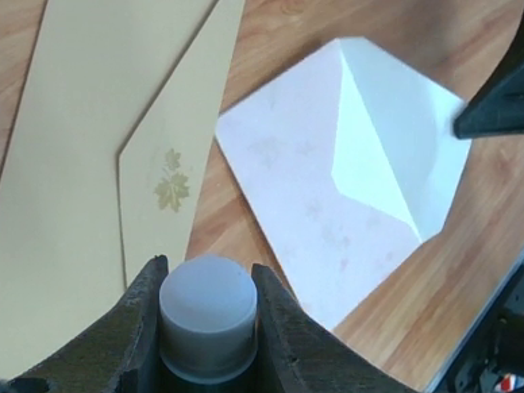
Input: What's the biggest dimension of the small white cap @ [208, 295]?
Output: 0.9 in
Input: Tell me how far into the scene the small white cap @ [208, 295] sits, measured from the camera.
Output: 4.3 in
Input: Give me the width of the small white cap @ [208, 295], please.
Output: 0.7 in
